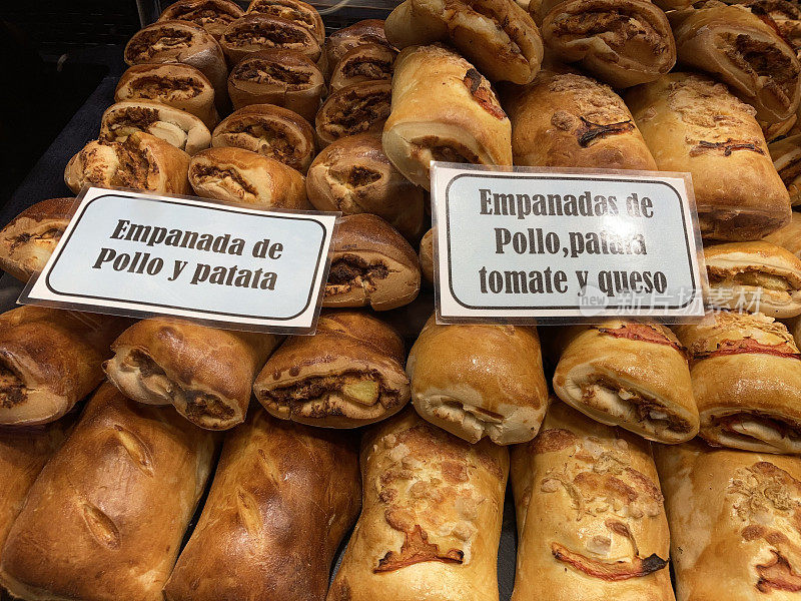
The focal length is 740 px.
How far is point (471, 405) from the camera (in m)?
0.313
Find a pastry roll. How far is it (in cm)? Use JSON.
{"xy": [189, 368], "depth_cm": 31.2}
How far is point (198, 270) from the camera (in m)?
0.333
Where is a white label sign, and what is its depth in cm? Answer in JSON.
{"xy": [187, 260], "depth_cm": 33.5}
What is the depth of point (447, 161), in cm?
34.9
